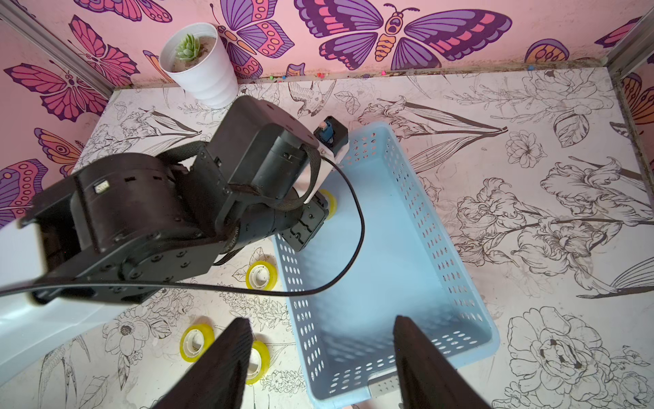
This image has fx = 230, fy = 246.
[request] Scanning the photo from its right edge to its left, does the centre come after or before the green succulent?
[reply] before
[request] Would you be wrong to say the green succulent is in neither the centre nor the right of the picture?
[reply] no
